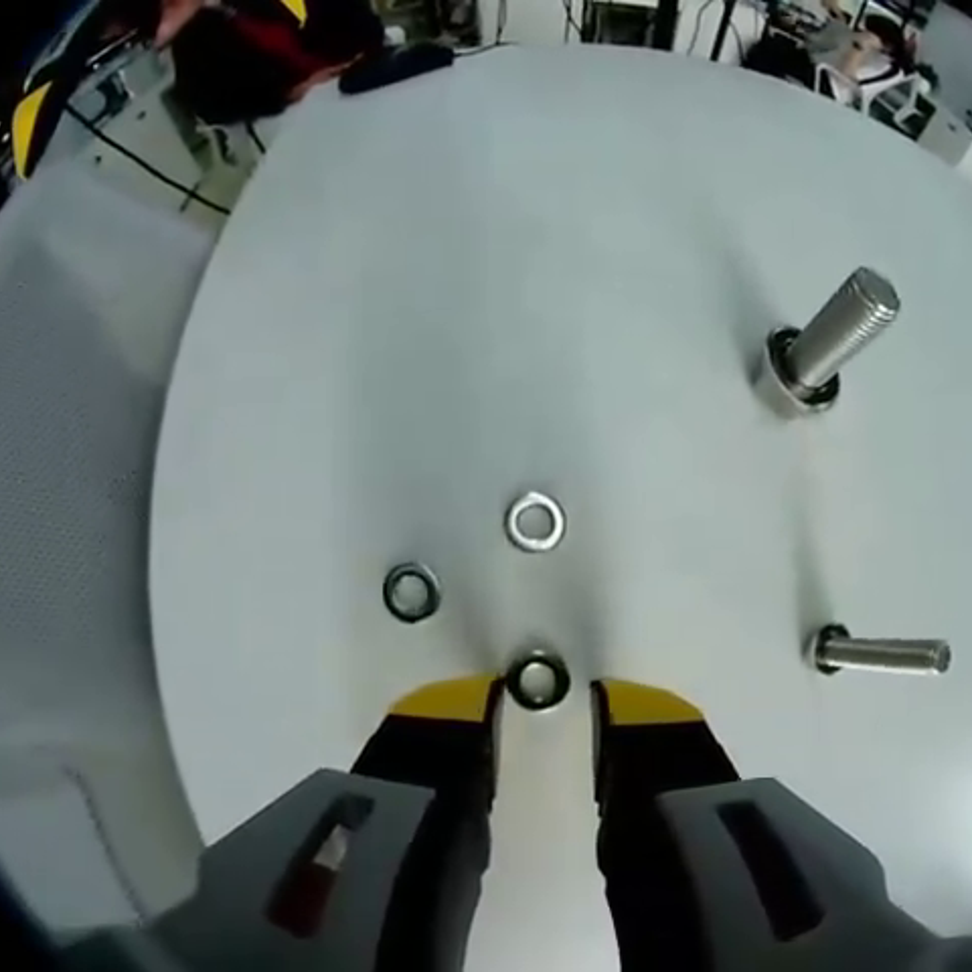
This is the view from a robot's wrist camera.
The breadth of the small washer at (537,501) is about 18 mm.
The small washer at (537,501) appears at a camera distance of 137 mm.
